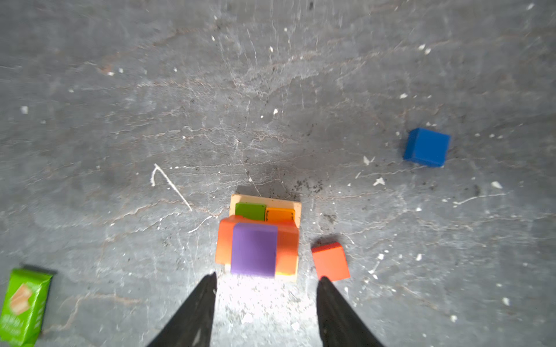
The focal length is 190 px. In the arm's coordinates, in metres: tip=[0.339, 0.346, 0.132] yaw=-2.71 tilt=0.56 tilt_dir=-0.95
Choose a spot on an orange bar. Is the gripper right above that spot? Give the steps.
Orange bar: pixel (279, 214)
Going straight down, the gripper lands at: (269, 262)
Offset right in the picture: about 0.005 m
Offset up in the picture: about 0.022 m
Picture right, in the arm's axes = (cos(yaw), sin(yaw)) = (cos(-2.71), sin(-2.71)) = (-0.908, -0.418)
Picture up, in the arm's axes = (-sin(yaw), cos(yaw)) = (0.418, -0.908)
Move = offset right * picture right + offset up * picture up = 0.005 * (-0.908, -0.418) + 0.022 * (0.418, -0.908) = (0.005, -0.022) m
Goal = tip + move = (0.339, 0.346) + (0.005, -0.022) = (0.344, 0.324) m
Length of the move = sqrt(0.005^2 + (-0.022)^2) = 0.023 m
Lined up (within 0.02 m)? 0.023 >= 0.02, so no
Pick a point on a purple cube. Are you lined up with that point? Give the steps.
Purple cube: pixel (254, 254)
Going straight down, the gripper lands at: (269, 262)
Offset right in the picture: about -0.009 m
Offset up in the picture: about 0.005 m
Picture right, in the arm's axes = (cos(yaw), sin(yaw)) = (cos(-2.71), sin(-2.71)) = (-0.908, -0.418)
Picture up, in the arm's axes = (-sin(yaw), cos(yaw)) = (0.418, -0.908)
Move = offset right * picture right + offset up * picture up = -0.009 * (-0.908, -0.418) + 0.005 * (0.418, -0.908) = (0.010, -0.001) m
Goal = tip + move = (0.339, 0.346) + (0.010, -0.001) = (0.349, 0.345) m
Length of the move = sqrt(0.010^2 + (-0.001)^2) = 0.010 m
Lined up (within 0.02 m)? 0.010 < 0.02, so yes
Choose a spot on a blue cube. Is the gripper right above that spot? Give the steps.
Blue cube: pixel (426, 147)
Going straight down, the gripper lands at: (269, 262)
Offset right in the picture: about 0.149 m
Offset up in the picture: about 0.084 m
Picture right, in the arm's axes = (cos(yaw), sin(yaw)) = (cos(-2.71), sin(-2.71)) = (-0.908, -0.418)
Picture up, in the arm's axes = (-sin(yaw), cos(yaw)) = (0.418, -0.908)
Move = offset right * picture right + offset up * picture up = 0.149 * (-0.908, -0.418) + 0.084 * (0.418, -0.908) = (-0.100, -0.139) m
Goal = tip + move = (0.339, 0.346) + (-0.100, -0.139) = (0.239, 0.207) m
Length of the move = sqrt((-0.100)^2 + (-0.139)^2) = 0.171 m
Lined up (within 0.02 m)? 0.171 >= 0.02, so no
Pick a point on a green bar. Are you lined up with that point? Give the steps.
Green bar: pixel (250, 210)
Going straight down, the gripper lands at: (269, 262)
Offset right in the picture: about -0.023 m
Offset up in the picture: about 0.026 m
Picture right, in the arm's axes = (cos(yaw), sin(yaw)) = (cos(-2.71), sin(-2.71)) = (-0.908, -0.418)
Picture up, in the arm's axes = (-sin(yaw), cos(yaw)) = (0.418, -0.908)
Move = offset right * picture right + offset up * picture up = -0.023 * (-0.908, -0.418) + 0.026 * (0.418, -0.908) = (0.032, -0.014) m
Goal = tip + move = (0.339, 0.346) + (0.032, -0.014) = (0.371, 0.332) m
Length of the move = sqrt(0.032^2 + (-0.014)^2) = 0.035 m
Lined up (within 0.02 m)? 0.035 >= 0.02, so no
